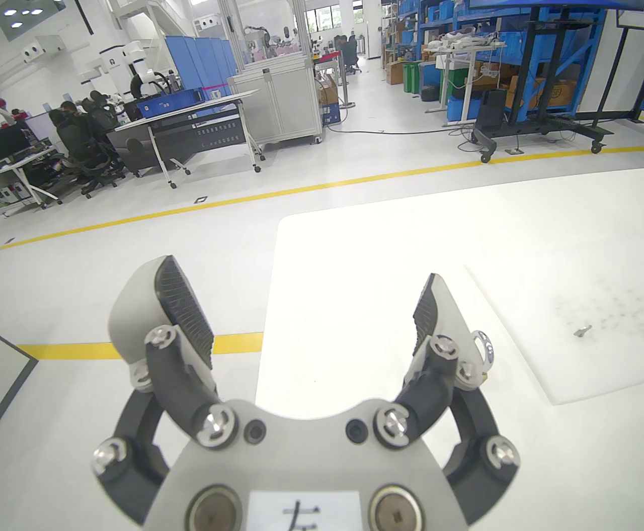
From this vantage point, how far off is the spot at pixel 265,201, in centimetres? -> 207.0 centimetres
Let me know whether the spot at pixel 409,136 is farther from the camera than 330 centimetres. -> No
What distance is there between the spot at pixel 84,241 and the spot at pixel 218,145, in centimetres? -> 163.2 centimetres
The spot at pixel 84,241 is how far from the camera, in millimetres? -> 2169 millimetres
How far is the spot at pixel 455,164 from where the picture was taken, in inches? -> 78.7 inches
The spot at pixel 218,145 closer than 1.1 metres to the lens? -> No
